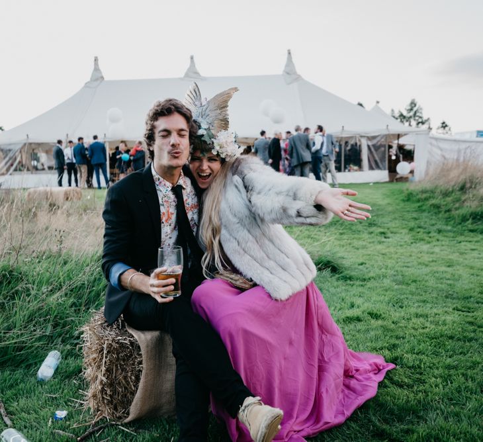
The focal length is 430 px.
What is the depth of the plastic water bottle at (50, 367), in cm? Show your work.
Endpoints: (57, 350), (41, 381)
True size ≈ 24.9 cm
Apparent size = √((57 - 41)² + (381 - 350)²) = 35 px
Depth = focal length × true size / apparent size = 430 × 24.9 / 35 = 305.9 cm
